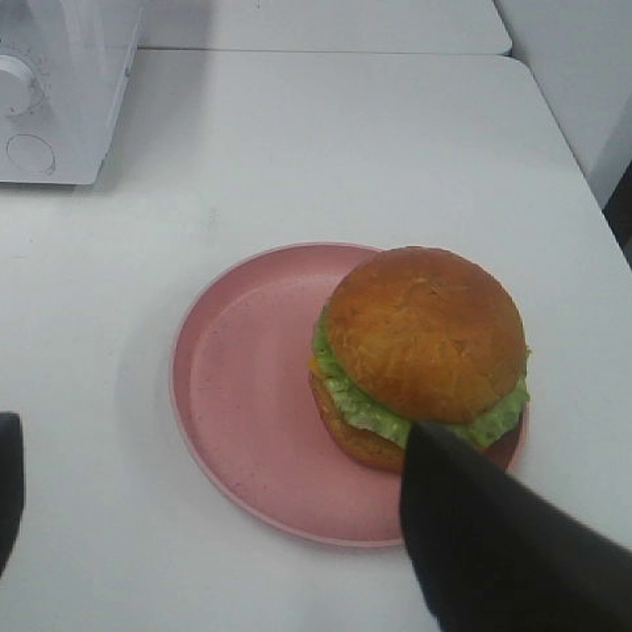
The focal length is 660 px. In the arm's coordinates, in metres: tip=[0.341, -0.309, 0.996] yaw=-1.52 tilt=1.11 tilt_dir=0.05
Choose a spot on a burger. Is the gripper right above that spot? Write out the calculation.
Burger: pixel (419, 349)
Where the gripper would land: below the picture
Error right in the picture ≈ 0.097 m
Error up in the picture ≈ 0.133 m
Picture right, in the arm's axes = (cos(yaw), sin(yaw)) = (cos(-1.52), sin(-1.52)) = (0.051, -0.999)
Picture up, in the arm's axes = (-sin(yaw), cos(yaw)) = (0.999, 0.051)
Move = error right · picture right + error up · picture up = 0.097 · (0.051, -0.999) + 0.133 · (0.999, 0.051) = (0.138, -0.090) m
Goal = tip + move = (0.341, -0.309) + (0.138, -0.090) = (0.479, -0.399) m
Length of the move = √(0.138² + (-0.090)²) = 0.165 m
Lined up (within 0.02 m)? 0.165 ≥ 0.02, so no
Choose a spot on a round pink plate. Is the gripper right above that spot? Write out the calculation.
Round pink plate: pixel (241, 382)
Where the gripper would land: below the picture
Error right in the picture ≈ 0.017 m
Error up in the picture ≈ 0.178 m
Picture right, in the arm's axes = (cos(yaw), sin(yaw)) = (cos(-1.52), sin(-1.52)) = (0.051, -0.999)
Picture up, in the arm's axes = (-sin(yaw), cos(yaw)) = (0.999, 0.051)
Move = error right · picture right + error up · picture up = 0.017 · (0.051, -0.999) + 0.178 · (0.999, 0.051) = (0.179, -0.008) m
Goal = tip + move = (0.341, -0.309) + (0.179, -0.008) = (0.520, -0.317) m
Length of the move = √(0.179² + (-0.008)²) = 0.179 m
Lined up (within 0.02 m)? 0.179 ≥ 0.02, so no
